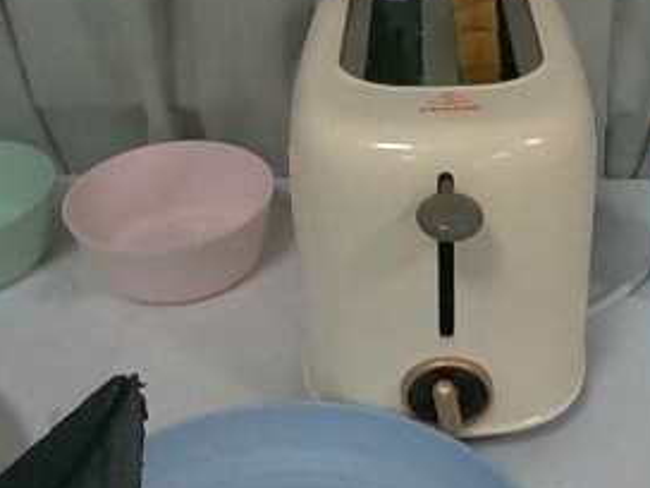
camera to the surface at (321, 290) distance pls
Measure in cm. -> 40.2
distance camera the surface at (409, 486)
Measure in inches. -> 16.0
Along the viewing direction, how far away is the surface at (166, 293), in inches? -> 20.8
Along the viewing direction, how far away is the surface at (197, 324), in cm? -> 52.4
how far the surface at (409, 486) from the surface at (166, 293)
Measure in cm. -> 18.7
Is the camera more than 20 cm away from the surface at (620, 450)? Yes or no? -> Yes.
